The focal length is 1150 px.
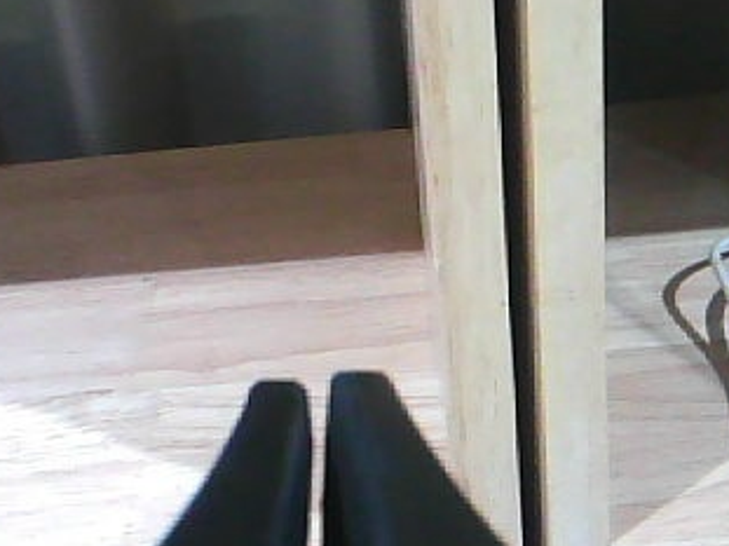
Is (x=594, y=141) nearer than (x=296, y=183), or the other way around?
(x=594, y=141)

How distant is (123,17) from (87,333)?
25.3 centimetres

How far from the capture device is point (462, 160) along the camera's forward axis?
0.879 ft

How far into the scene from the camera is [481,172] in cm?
27.0

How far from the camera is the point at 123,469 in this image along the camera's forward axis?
1.243 feet

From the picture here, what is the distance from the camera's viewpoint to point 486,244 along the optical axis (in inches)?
11.02

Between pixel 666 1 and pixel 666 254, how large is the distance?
209 millimetres

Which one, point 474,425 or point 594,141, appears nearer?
point 594,141

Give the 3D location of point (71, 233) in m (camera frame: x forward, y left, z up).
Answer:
(0.524, 0.133, 0.018)

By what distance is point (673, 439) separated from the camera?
14.62 inches

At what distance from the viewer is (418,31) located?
260 mm

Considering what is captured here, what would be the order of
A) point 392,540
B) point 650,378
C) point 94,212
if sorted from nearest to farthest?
point 392,540, point 650,378, point 94,212

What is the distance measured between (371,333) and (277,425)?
1.074ft

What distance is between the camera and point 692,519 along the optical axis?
0.344 meters

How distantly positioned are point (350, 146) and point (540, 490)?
29.1cm

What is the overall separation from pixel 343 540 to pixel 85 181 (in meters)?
0.501

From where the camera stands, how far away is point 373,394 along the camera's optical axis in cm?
11.2

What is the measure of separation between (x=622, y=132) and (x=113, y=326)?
264 mm

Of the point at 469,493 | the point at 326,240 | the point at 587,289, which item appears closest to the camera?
the point at 587,289

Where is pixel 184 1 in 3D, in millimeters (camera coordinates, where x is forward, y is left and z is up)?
(637, 101, 152)

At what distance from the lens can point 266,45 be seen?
0.652m

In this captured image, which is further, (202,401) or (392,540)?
(202,401)

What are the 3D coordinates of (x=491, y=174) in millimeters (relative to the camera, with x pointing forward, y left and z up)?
(271, -29, 23)
